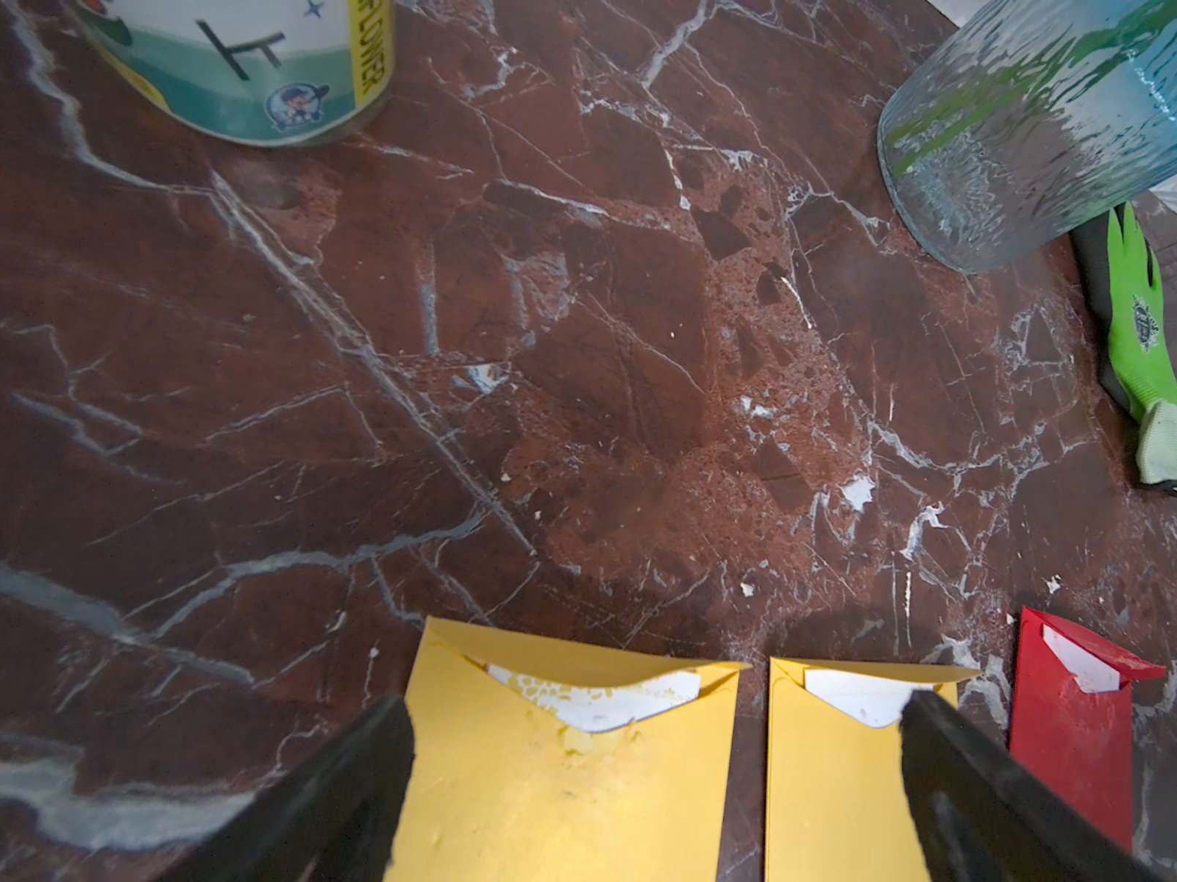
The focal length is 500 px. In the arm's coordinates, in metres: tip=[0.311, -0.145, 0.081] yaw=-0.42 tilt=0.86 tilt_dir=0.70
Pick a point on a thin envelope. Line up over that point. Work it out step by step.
Thin envelope: pixel (537, 797)
Going straight down, the gripper lands at: (556, 671)
Offset right in the image ≈ -0.003 m
Offset up in the image ≈ -0.032 m
Image right, in the arm's axes = (cos(yaw), sin(yaw)) = (cos(-0.42), sin(-0.42)) = (0.913, -0.408)
Image up, in the arm's axes = (-sin(yaw), cos(yaw)) = (0.408, 0.913)
Move = offset right × image right + offset up × image up = -0.003 × (0.913, -0.408) + (-0.032) × (0.408, 0.913) = (-0.016, -0.028) m
Target = tip + move = (0.311, -0.145) + (-0.016, -0.028) = (0.295, -0.173) m
Length of the move = √((-0.016)² + (-0.028)²) = 0.032 m
Already lined up (within 0.02 m)? 0.032 ≥ 0.02, so no
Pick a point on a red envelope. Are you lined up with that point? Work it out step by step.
Red envelope: pixel (1072, 714)
Going straight down, the gripper lands at: (556, 671)
Offset right in the image ≈ 0.280 m
Offset up in the image ≈ -0.036 m
Image right, in the arm's axes = (cos(yaw), sin(yaw)) = (cos(-0.42), sin(-0.42)) = (0.913, -0.408)
Image up, in the arm's axes = (-sin(yaw), cos(yaw)) = (0.408, 0.913)
Move = offset right × image right + offset up × image up = 0.280 × (0.913, -0.408) + (-0.036) × (0.408, 0.913) = (0.241, -0.147) m
Target = tip + move = (0.311, -0.145) + (0.241, -0.147) = (0.552, -0.292) m
Length of the move = √(0.241² + (-0.147)²) = 0.282 m
Lined up (within 0.02 m)? 0.282 ≥ 0.02, so no
